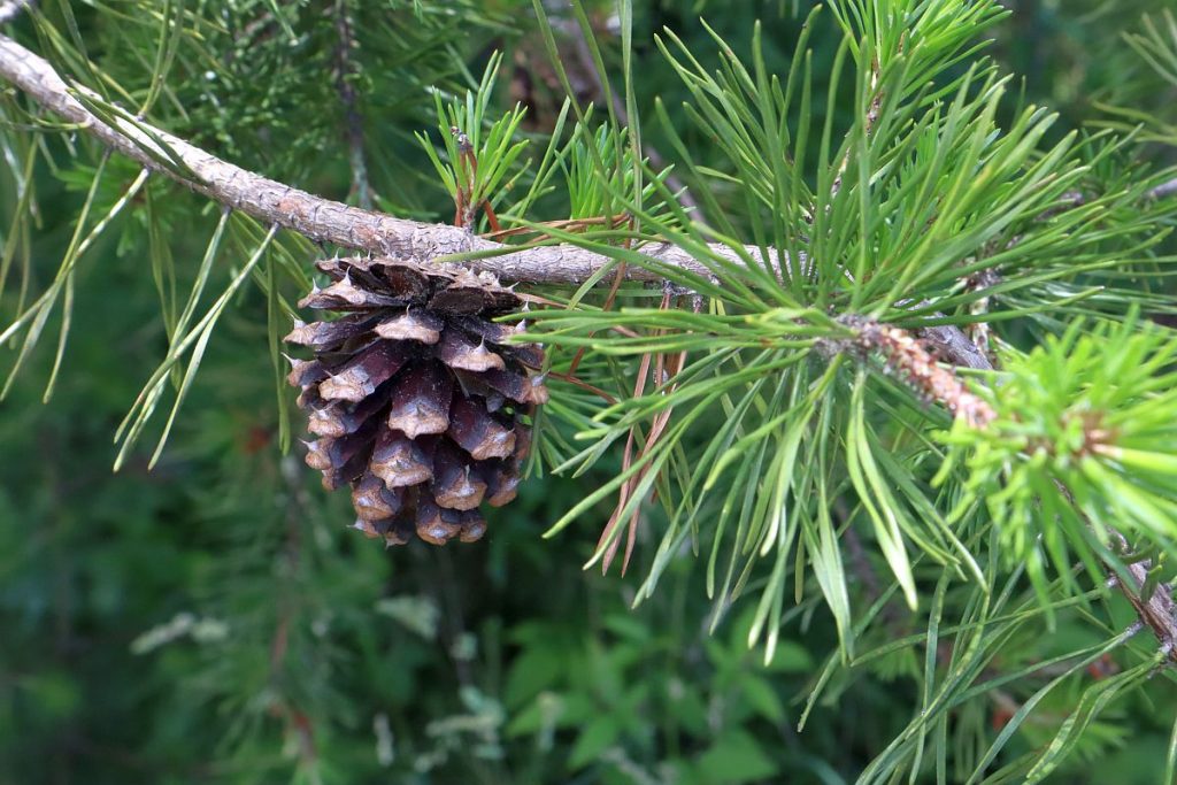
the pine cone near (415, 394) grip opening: 0.04 meters.
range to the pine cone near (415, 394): 0.24 meters.
